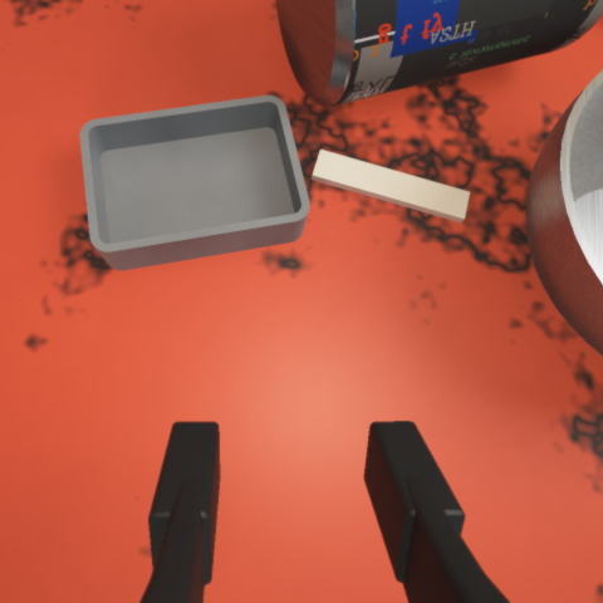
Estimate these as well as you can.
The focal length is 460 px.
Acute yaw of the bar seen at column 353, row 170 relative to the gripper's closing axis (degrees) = 17
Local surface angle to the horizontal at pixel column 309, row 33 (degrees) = 90
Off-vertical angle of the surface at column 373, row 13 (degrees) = 31
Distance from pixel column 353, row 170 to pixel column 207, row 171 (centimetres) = 5.9
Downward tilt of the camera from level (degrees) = 72
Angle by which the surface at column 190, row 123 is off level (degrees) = 90
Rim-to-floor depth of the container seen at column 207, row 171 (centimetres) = 1.5
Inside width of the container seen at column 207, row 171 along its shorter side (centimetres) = 4.9
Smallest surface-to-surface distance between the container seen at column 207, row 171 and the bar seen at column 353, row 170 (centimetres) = 0.8
